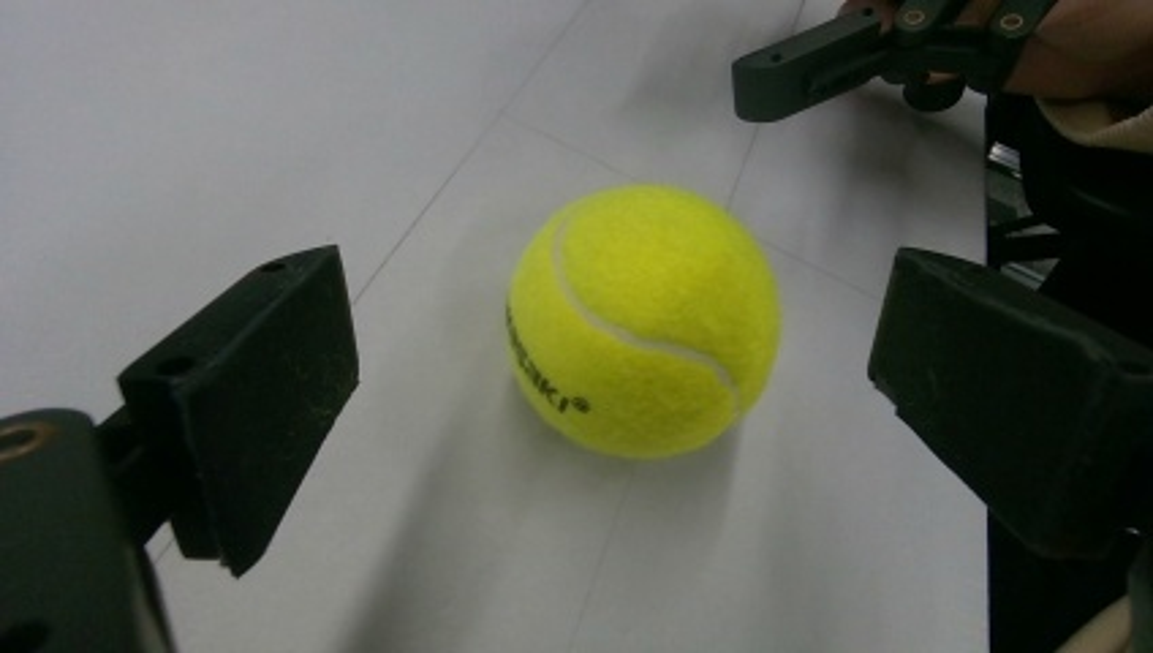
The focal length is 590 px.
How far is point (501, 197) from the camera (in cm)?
20.1
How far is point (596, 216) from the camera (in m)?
0.127
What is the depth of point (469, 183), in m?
0.201
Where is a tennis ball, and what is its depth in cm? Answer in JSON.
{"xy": [643, 289], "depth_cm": 11.6}
